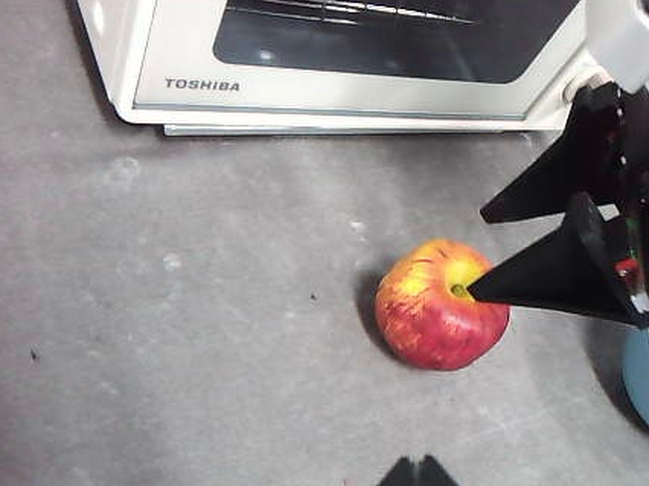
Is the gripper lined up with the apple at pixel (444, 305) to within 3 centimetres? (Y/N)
N.

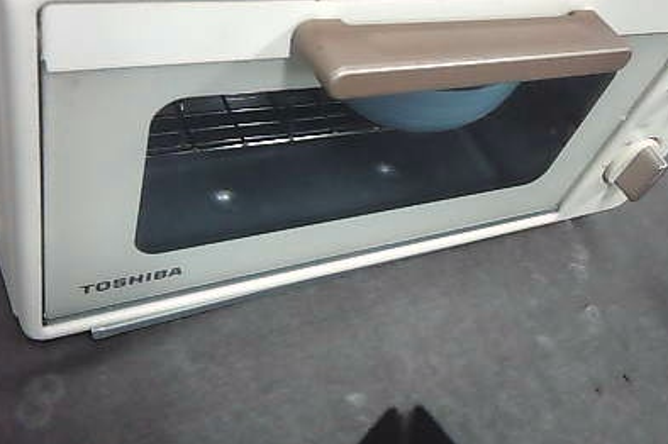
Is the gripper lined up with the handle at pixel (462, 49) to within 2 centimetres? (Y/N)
N.

